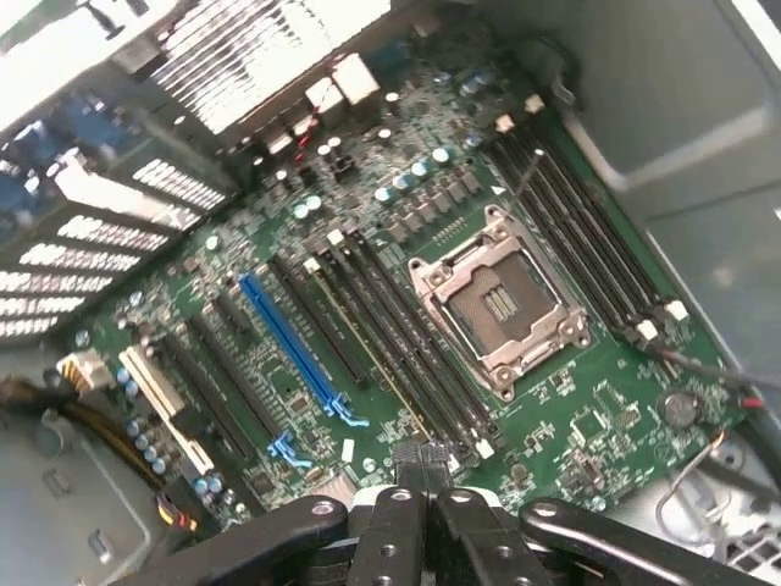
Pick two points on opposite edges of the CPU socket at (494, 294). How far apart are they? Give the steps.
Physical size ≈ 8.3 cm
Opposite edges: (460, 246), (541, 361)
Size in the image = √((541 − 460)² + (361 − 246)²) = 141 px
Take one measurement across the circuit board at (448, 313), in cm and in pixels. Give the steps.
Physical size ≈ 29.5 cm
Opposite edges: (213, 478), (611, 200)
Size in the image = √((611 − 213)² + (478 − 200)²) = 485 px
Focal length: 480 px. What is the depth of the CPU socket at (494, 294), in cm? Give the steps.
Distance = focal length × physical size / size in the image = 480 × 8.3 / 141 = 28.3 cm
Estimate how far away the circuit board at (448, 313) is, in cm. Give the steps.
Distance = focal length × physical size / size in the image = 480 × 29.5 / 485 = 29.2 cm
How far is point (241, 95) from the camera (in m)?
0.236
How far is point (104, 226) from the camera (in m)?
0.221
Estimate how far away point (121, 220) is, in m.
0.226
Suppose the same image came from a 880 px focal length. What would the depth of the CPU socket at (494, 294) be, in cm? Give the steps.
Distance = focal length × physical size / size in the image = 880 × 8.3 / 141 = 51.8 cm
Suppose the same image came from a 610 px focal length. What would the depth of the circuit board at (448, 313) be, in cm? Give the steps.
Distance = focal length × physical size / size in the image = 610 × 29.5 / 485 = 37.1 cm
